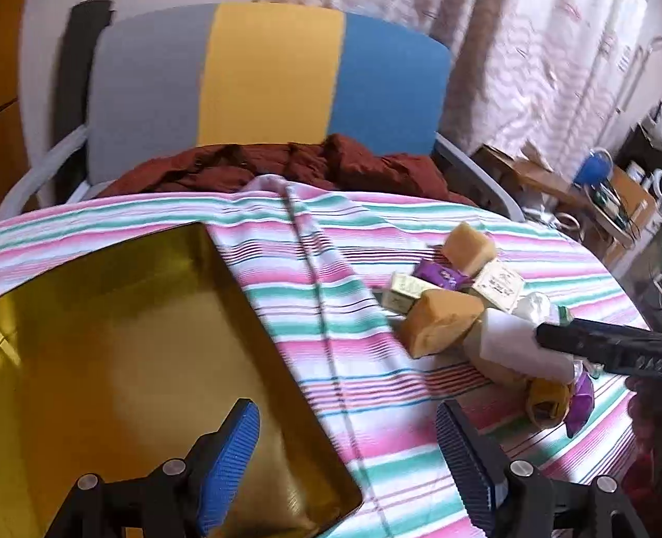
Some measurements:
From the lens, pixel (237, 339) is about 257 mm away.
Pixel (161, 311) is at a depth of 265 mm.
Of pixel (87, 357) and pixel (534, 197), the camera is farther from pixel (534, 197).
Pixel (409, 498) and pixel (237, 339) are 186 mm apart.
In this image, the depth of pixel (306, 383) is roughly 237 mm.
The estimated depth of pixel (409, 498) from the camera is 176 mm.
The distance from the camera to pixel (265, 317) is 278 mm.
The Euclidean distance from pixel (534, 197) to pixel (161, 311) measures 1204 mm.
